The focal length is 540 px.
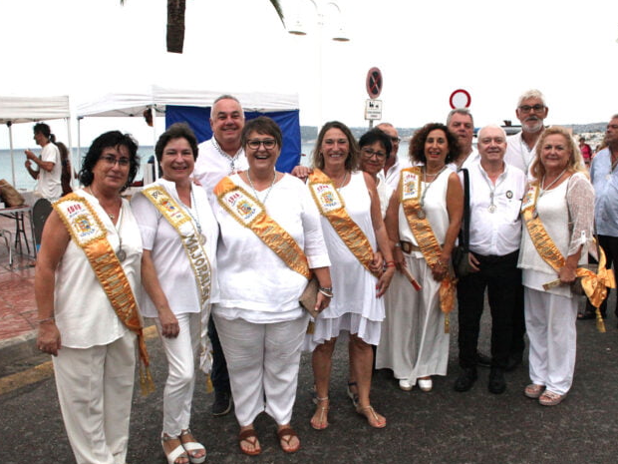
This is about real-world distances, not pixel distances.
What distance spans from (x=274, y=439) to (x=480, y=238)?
6.10 ft

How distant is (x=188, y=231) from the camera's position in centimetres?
273

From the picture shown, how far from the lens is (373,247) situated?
3.32 metres

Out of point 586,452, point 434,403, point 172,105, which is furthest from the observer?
point 172,105

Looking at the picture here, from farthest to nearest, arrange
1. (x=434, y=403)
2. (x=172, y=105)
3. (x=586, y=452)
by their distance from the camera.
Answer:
(x=172, y=105) → (x=434, y=403) → (x=586, y=452)

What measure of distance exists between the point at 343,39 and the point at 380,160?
1102 centimetres

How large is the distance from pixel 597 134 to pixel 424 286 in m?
33.9

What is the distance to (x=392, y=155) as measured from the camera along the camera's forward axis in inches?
168

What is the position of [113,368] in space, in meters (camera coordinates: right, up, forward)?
(-0.95, -0.66, 2.63)

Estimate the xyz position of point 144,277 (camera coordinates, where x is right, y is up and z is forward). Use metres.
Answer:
(-0.82, -0.23, 2.69)

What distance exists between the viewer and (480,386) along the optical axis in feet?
12.6

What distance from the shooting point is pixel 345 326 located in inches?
132

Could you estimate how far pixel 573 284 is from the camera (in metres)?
3.49

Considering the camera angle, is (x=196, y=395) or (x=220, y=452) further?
(x=196, y=395)

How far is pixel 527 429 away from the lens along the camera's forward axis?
10.6 ft

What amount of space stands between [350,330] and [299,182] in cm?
99

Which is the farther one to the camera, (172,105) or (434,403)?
(172,105)

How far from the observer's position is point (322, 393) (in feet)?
11.0

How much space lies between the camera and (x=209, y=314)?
121 inches

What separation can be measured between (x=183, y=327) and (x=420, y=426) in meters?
1.55

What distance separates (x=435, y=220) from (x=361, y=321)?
2.96ft

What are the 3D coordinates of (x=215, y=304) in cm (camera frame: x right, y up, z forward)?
(-50, -39, 293)

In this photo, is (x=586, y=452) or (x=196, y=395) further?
(x=196, y=395)
